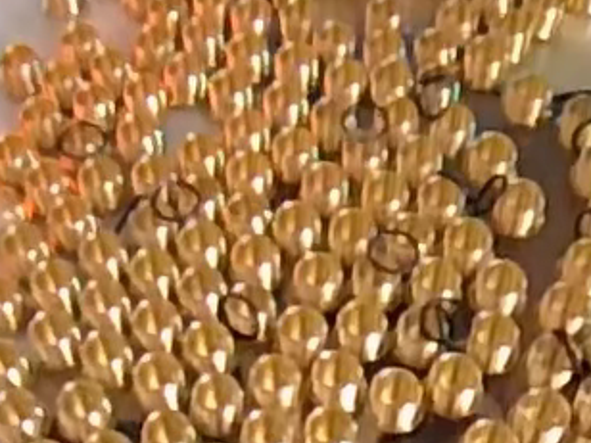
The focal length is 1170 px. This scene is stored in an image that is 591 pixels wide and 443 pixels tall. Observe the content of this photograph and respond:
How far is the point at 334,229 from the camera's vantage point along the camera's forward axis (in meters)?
0.458

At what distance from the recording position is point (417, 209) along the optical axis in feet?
1.513

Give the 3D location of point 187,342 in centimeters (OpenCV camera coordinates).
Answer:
(-4.0, 4.4, 42.7)

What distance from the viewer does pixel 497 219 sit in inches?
18.19

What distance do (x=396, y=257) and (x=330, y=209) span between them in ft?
0.113

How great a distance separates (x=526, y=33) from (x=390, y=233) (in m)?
0.127

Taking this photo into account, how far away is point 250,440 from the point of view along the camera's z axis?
41.0cm

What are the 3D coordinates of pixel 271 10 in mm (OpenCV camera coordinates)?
(-11, -94, 522)

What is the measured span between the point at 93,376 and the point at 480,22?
0.229 m

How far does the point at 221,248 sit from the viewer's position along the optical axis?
45.1 centimetres

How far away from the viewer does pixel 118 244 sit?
1.474 feet

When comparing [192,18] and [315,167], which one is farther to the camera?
[192,18]

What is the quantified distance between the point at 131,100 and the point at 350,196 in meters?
0.104

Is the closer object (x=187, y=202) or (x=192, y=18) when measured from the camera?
(x=187, y=202)

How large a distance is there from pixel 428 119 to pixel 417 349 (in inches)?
4.05

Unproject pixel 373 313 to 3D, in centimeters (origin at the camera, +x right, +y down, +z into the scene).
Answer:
(2.9, 3.4, 43.6)

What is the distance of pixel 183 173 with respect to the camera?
46.9 centimetres

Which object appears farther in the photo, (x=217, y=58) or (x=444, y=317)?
(x=217, y=58)

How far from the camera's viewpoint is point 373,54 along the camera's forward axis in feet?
1.650

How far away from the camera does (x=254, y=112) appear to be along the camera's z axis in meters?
0.488

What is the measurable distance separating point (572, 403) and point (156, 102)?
0.211 metres
